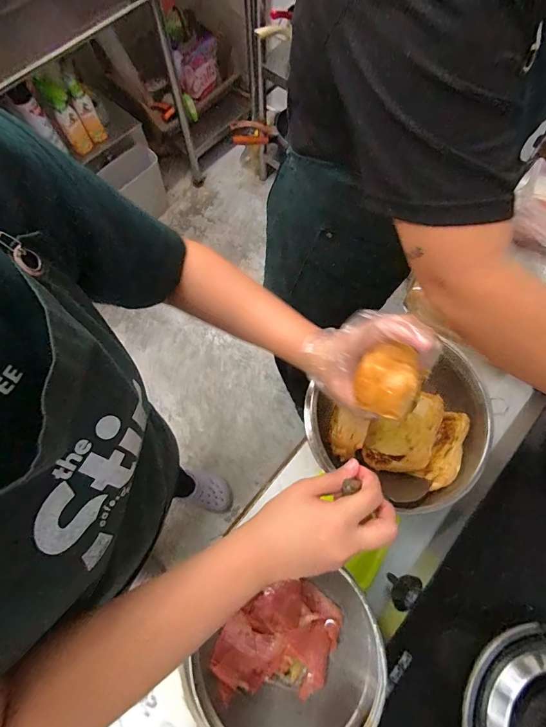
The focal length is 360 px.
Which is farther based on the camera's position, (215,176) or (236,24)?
(215,176)

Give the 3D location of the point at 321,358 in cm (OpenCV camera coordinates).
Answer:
(5.1, -0.5, 38.2)

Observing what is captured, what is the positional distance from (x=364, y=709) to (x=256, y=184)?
67.19 inches

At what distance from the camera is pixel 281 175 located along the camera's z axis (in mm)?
538

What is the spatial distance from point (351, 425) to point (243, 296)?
21.2 cm

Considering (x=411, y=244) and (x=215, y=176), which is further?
(x=215, y=176)

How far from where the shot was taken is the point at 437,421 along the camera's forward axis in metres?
0.494

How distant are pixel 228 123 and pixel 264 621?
1.599 meters

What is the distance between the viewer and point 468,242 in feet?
1.000

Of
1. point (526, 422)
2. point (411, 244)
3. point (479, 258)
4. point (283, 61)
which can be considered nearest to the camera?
point (479, 258)

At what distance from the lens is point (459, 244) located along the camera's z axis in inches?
12.17

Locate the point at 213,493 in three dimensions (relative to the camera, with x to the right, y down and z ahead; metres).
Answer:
(-0.200, 0.435, 1.212)

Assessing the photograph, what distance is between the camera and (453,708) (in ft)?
1.784

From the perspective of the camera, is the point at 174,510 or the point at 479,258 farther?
the point at 174,510

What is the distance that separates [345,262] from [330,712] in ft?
1.946

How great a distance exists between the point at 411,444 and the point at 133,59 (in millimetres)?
1712

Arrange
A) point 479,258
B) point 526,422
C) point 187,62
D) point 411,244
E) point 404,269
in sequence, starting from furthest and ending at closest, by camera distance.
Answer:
point 187,62 → point 526,422 → point 404,269 → point 411,244 → point 479,258

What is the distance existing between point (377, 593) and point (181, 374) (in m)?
0.971

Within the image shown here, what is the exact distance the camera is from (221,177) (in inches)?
66.29

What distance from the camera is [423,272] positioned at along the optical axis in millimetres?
353

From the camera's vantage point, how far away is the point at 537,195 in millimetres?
735

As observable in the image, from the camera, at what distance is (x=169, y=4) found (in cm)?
125.5

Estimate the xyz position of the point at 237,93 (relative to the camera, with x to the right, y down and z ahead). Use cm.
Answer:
(-15.3, -117.7, 157.5)
